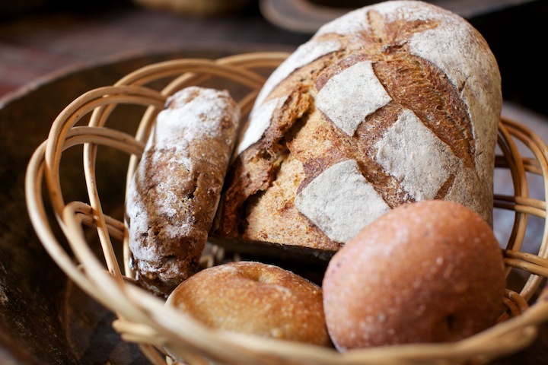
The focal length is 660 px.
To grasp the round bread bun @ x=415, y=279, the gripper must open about 9.4 centimetres.
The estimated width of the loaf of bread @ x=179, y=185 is 5.6 centimetres.
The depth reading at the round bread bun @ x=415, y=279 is 33.0 centimetres.
